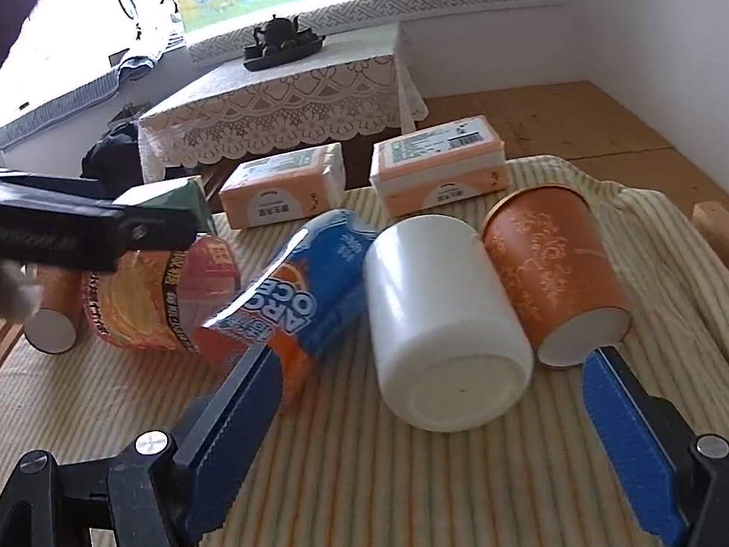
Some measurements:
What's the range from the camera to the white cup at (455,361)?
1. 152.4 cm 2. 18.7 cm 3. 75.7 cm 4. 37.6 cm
2.
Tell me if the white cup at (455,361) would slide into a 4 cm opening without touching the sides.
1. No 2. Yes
1.
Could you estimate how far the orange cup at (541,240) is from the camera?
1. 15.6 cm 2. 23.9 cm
2.
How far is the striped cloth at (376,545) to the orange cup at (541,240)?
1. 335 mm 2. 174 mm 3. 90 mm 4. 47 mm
2.
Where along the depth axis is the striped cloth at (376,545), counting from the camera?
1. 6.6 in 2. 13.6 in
1.
